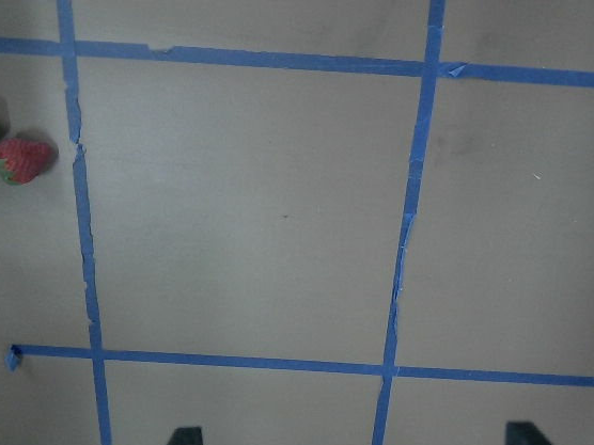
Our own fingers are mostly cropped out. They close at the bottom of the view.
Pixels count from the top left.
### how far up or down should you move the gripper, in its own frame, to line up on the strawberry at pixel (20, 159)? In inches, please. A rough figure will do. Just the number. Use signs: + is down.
-4

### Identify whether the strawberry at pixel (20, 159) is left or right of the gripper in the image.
left

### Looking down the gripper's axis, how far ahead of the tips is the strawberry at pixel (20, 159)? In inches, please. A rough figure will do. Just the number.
7

